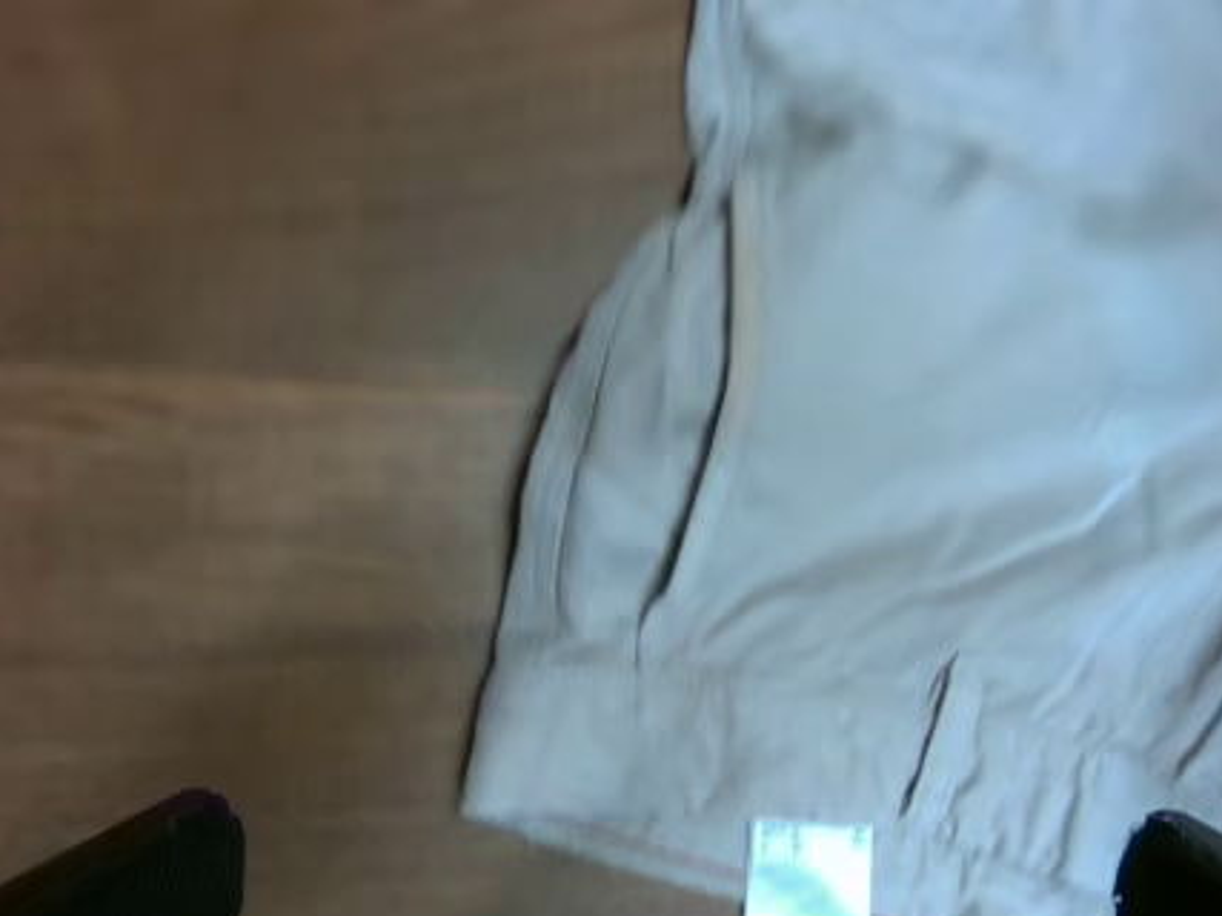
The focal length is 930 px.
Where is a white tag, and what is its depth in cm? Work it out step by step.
Location: (808, 857)
Endpoints: (749, 893), (869, 898)
Apparent size = sqrt((869 - 749)^2 + (898 - 893)^2) = 120 px
Actual size: about 3.6 cm
Distance = focal length * actual size / apparent size = 930 * 3.6 / 120 = 27.9 cm
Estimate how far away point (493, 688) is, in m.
0.253
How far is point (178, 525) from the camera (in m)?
0.240
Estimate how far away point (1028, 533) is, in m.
0.294
